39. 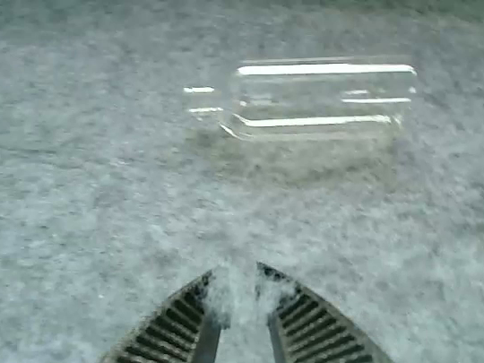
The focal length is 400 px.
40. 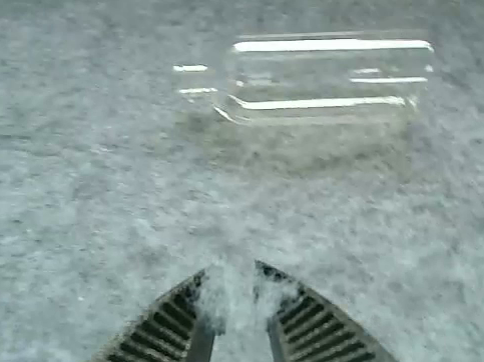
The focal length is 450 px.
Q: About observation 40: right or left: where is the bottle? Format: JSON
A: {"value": "right"}
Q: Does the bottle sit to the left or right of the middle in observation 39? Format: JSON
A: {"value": "right"}
